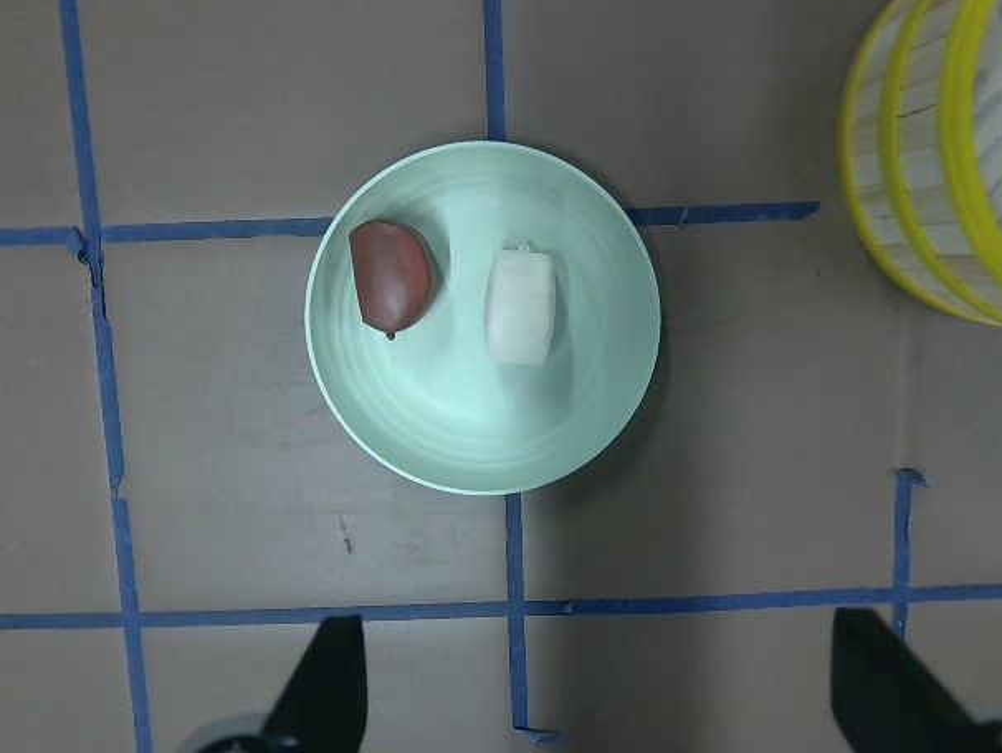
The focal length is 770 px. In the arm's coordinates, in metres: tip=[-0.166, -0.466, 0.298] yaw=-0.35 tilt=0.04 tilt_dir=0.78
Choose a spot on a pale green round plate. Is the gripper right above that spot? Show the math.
Pale green round plate: at (465, 422)
Where the gripper would land: (550, 414)
Offset right in the image ≈ -0.051 m
Offset up in the image ≈ -0.005 m
Image right, in the arm's axes = (cos(yaw), sin(yaw)) = (cos(-0.35), sin(-0.35)) = (0.939, -0.343)
Image up, in the arm's axes = (-sin(yaw), cos(yaw)) = (0.343, 0.939)
Move = offset right × image right + offset up × image up = -0.051 × (0.939, -0.343) + (-0.005) × (0.343, 0.939) = (-0.050, 0.013) m
Goal = tip + move = (-0.166, -0.466) + (-0.050, 0.013) = (-0.216, -0.453) m
Length of the move = √((-0.050)² + 0.013²) = 0.052 m
Lined up (within 0.02 m)? 0.052 ≥ 0.02, so no
